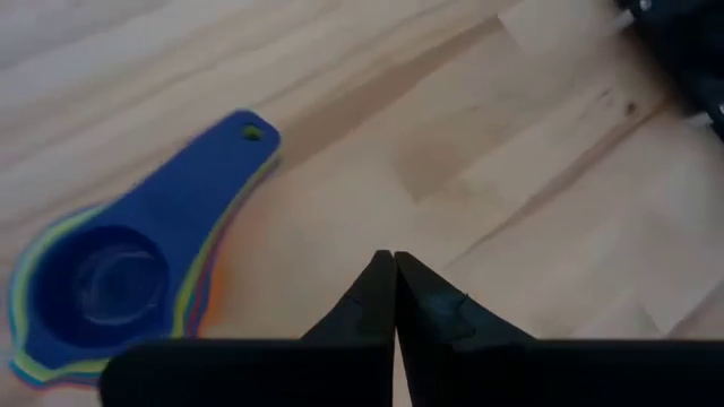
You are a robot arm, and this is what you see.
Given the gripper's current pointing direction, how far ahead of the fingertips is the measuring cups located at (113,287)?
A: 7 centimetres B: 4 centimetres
B: 4 centimetres
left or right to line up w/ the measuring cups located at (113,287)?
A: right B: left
B: left
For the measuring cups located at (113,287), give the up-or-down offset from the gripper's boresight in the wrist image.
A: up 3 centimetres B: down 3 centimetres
B: down 3 centimetres
